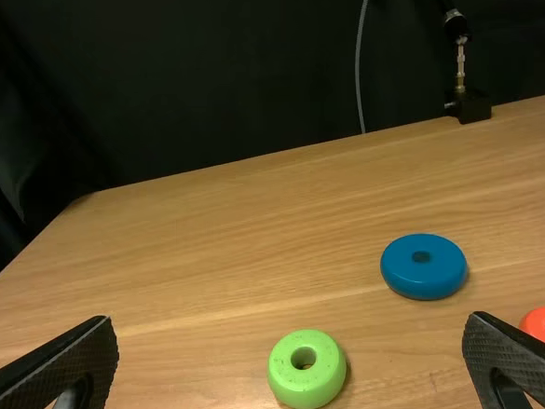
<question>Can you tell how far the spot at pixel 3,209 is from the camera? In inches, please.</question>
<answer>23.3</answer>
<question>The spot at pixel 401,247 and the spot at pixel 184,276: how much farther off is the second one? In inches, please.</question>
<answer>2.8</answer>
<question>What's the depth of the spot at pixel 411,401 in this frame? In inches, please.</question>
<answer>8.4</answer>
